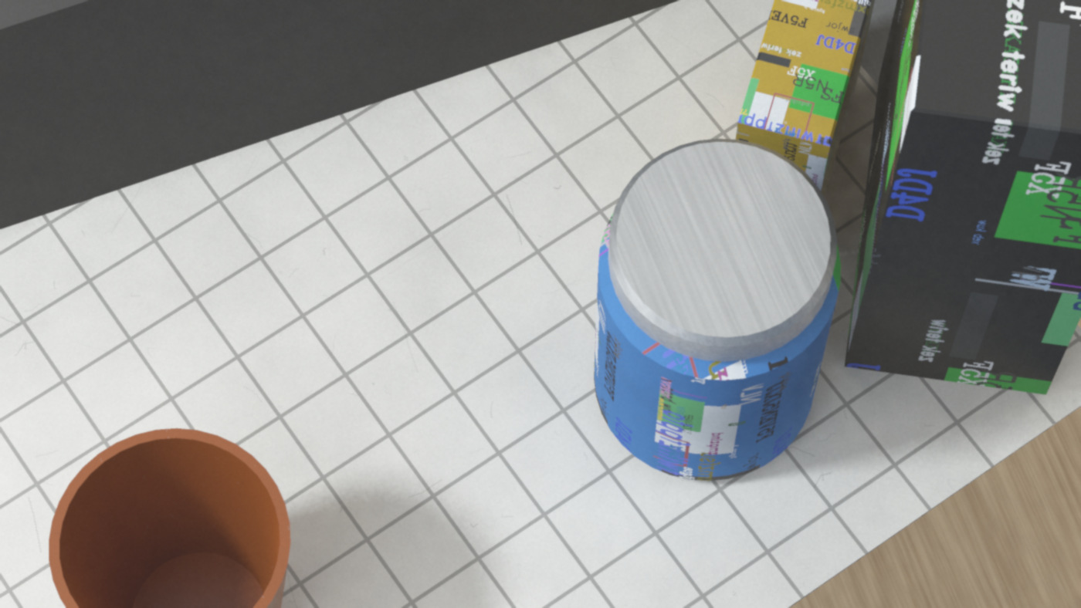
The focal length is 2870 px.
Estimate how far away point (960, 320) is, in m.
0.85
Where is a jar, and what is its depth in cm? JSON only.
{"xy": [713, 308], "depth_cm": 78.4}
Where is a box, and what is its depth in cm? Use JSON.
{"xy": [806, 81], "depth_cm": 84.2}
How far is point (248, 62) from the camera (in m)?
0.88
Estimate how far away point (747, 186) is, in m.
0.80
